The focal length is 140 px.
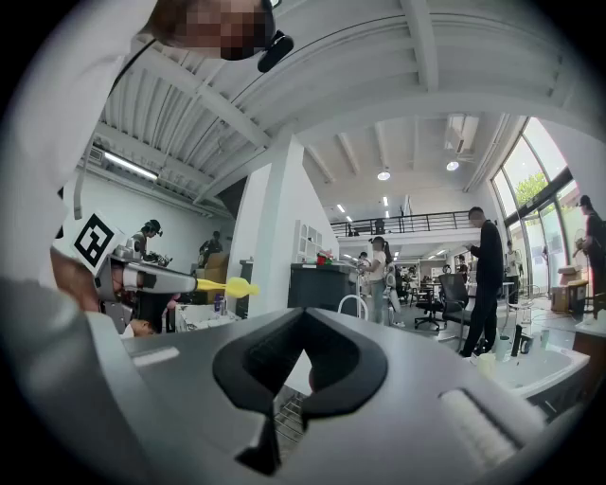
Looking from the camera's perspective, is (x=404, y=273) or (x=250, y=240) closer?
(x=250, y=240)

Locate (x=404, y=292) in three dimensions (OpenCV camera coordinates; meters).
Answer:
(3.305, 1.797, 4.080)

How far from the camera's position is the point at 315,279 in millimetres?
1118

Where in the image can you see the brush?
[227, 285]

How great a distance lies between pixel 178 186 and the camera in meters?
2.717

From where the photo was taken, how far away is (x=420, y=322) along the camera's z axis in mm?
1994

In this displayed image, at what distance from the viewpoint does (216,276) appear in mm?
1694

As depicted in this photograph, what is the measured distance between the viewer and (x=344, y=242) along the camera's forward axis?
6.236 m

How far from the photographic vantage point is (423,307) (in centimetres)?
202.1

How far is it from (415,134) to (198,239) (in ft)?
24.091

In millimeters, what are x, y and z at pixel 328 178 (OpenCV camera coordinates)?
(979, -2739, 6143)

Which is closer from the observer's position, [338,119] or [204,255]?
[338,119]

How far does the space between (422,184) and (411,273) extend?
3.588m

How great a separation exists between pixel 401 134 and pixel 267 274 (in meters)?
5.469

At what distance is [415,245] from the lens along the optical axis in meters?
4.873

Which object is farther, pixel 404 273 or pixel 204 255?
pixel 404 273

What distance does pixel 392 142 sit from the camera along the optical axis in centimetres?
383.1

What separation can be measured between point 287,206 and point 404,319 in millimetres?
3316
